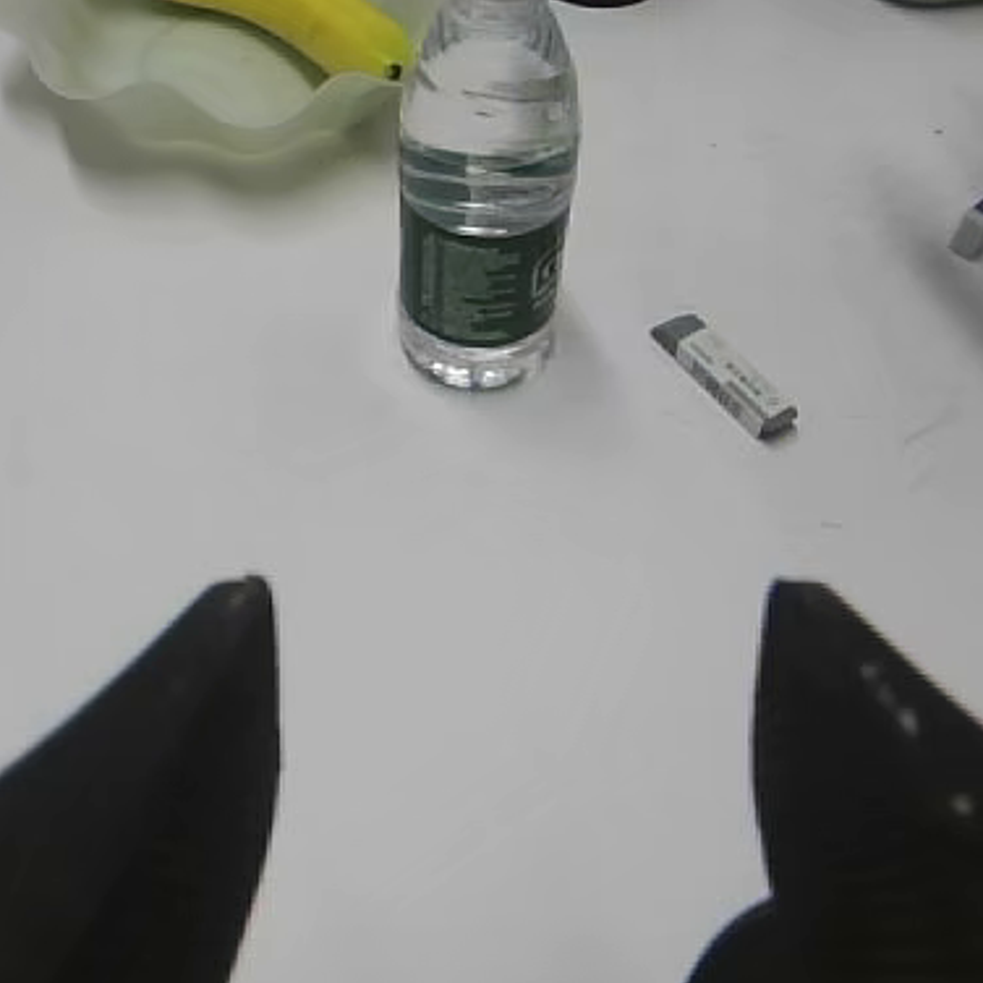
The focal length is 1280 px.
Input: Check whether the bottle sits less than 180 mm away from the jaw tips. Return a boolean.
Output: False
